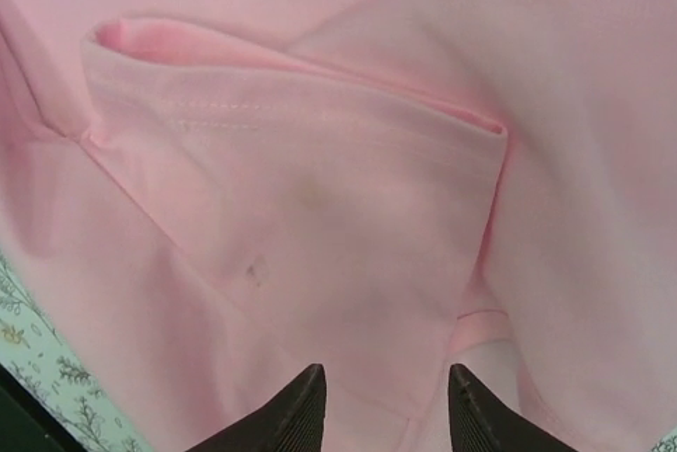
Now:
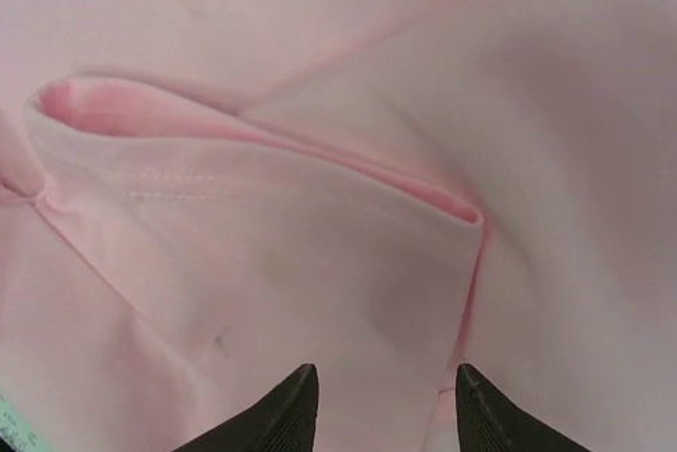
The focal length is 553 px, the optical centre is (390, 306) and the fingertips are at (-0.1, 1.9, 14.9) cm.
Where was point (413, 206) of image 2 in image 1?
[444, 124]
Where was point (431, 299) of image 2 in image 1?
[456, 217]
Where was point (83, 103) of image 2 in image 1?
[133, 41]
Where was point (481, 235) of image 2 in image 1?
[505, 148]
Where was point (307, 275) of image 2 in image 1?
[339, 202]
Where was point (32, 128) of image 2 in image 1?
[88, 60]
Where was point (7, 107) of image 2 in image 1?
[55, 51]
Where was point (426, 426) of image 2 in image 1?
[445, 349]
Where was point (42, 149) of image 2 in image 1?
[96, 82]
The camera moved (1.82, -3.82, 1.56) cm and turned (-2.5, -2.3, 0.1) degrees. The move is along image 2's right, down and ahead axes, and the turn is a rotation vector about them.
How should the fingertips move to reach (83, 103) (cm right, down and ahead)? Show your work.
Match in image 1: (133, 41)
Lens distortion: small
Corrected for the turn = (133, 41) rotated by (2.5, 2.3, -0.1) degrees = (154, 16)
Parallax in y = 16 - 103 = -87 px
Pixels from centre = 16 - 306 = -290 px
Depth = (focal length * move down - pixels from centre * move ahead) / parallax = (553 * (-3.82) - (-290) * 1.56) / (-87) = (-2112.46 - (-452.4)) / (-87) = -1660.06 / (-87) = 19.1 cm
Right of the camera = (x - centre x) * depth / focal length = (83 - 390) * 19.1 / 553 = -10.6 cm
Down from the camera = (y - centre y) * depth / focal length = (103 - 306) * 19.1 / 553 = -7.0 cm
Offset = (right, down, depth) - fingertips = (-10.6, -7.0, 19.1) - (-0.1, 1.9, 14.9) = (-10.5, -8.9, 4.2) cm
Between the fingers? no
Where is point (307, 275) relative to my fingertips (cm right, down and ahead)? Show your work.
Match in image 1: (339, 202)
Lens distortion: small
Corrected for the turn = (339, 202) rotated by (2.5, 2.3, -0.1) degrees = (361, 177)
Parallax in y = 177 - 275 = -98 px
Pixels from centre = 177 - 306 = -129 px
Depth = (focal length * move down - pixels from centre * move ahead) / parallax = (553 * (-3.82) - (-129) * 1.56) / (-98) = (-2112.46 - (-201.24)) / (-98) = -1911.22 / (-98) = 19.5 cm
Right of the camera = (x - centre x) * depth / focal length = (307 - 390) * 19.5 / 553 = -2.9 cm
Down from the camera = (y - centre y) * depth / focal length = (275 - 306) * 19.5 / 553 = -1.1 cm
Offset = (right, down, depth) - fingertips = (-2.9, -1.1, 19.5) - (-0.1, 1.9, 14.9) = (-2.8, -3.0, 4.6) cm
Between the fingers? no
